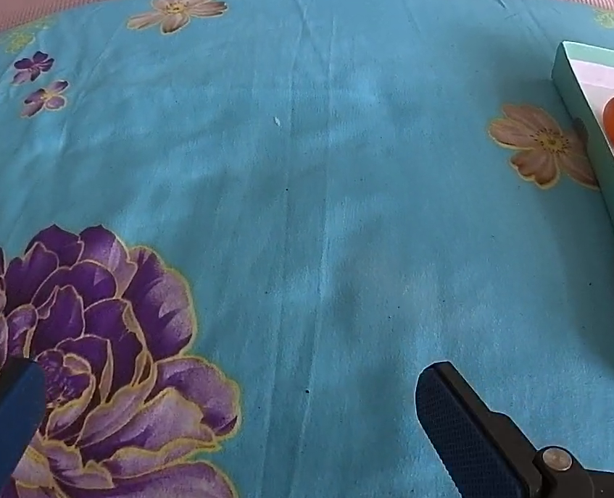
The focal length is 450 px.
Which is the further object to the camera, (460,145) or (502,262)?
(460,145)

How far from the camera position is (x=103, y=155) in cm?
24.6

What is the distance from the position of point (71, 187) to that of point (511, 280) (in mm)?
241

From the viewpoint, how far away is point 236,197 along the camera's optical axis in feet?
0.739

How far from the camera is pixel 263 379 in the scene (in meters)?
0.171

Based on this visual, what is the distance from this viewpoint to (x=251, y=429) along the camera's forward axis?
160mm

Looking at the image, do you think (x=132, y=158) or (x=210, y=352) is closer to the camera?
(x=210, y=352)

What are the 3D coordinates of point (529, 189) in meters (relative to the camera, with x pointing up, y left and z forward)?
(0.031, -0.124, 0.222)

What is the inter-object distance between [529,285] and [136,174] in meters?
0.215

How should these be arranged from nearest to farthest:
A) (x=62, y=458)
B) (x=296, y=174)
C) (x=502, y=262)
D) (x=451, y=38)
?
(x=62, y=458)
(x=502, y=262)
(x=296, y=174)
(x=451, y=38)

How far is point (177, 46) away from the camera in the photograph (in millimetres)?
306

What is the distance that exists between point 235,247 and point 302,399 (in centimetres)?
7.9

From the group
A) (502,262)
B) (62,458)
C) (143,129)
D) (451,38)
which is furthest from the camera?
(451,38)

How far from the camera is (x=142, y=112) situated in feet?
0.870

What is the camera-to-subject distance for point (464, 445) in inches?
3.51

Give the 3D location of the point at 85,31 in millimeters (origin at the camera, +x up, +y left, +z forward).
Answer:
(199, 193, 331)

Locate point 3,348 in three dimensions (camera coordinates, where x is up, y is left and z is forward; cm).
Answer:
(-5.0, 14.2, 17.2)

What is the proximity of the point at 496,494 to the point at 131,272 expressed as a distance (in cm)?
17.9

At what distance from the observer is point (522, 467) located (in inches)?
2.78

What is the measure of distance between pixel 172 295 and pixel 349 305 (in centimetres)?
7.8

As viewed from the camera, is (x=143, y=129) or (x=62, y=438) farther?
(x=143, y=129)

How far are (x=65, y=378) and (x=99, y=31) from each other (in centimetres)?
31.1

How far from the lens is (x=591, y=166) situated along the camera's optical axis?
0.229 metres
